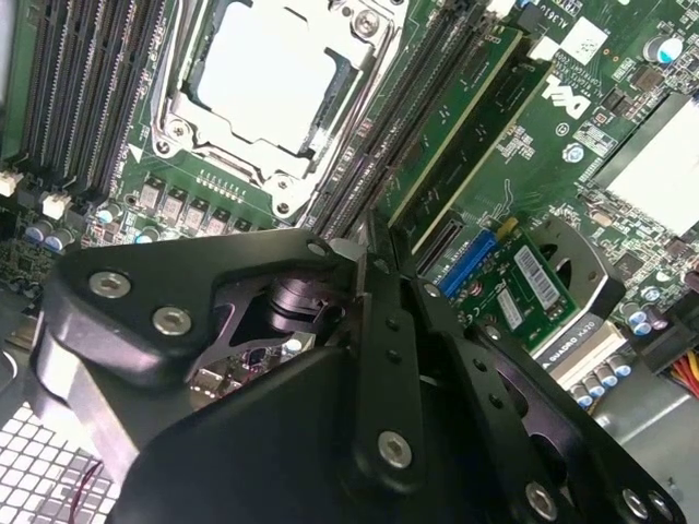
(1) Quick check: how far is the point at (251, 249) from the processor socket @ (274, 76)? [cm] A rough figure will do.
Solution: 9
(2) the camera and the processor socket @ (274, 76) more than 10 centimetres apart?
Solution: yes
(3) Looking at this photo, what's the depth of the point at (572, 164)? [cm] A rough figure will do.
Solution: 18
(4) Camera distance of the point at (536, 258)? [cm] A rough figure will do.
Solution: 16
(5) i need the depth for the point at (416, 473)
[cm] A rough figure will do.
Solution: 6
